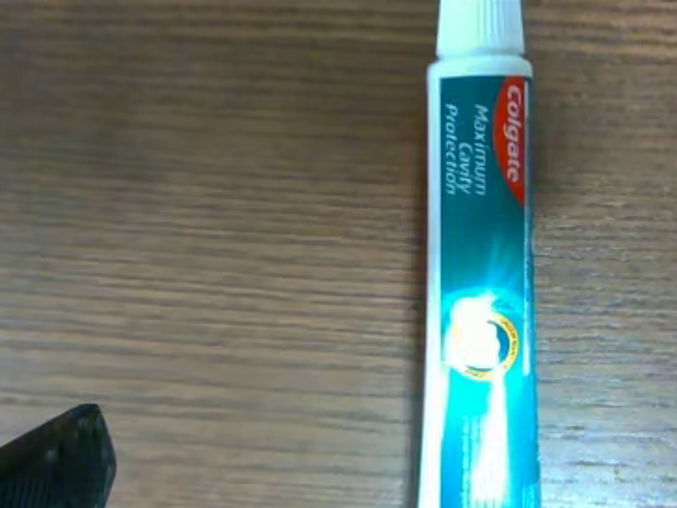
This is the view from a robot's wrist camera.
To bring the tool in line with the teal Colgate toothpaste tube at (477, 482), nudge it right.
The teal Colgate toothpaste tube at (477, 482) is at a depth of 0.133 m.
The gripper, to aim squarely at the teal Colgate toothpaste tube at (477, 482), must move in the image down.
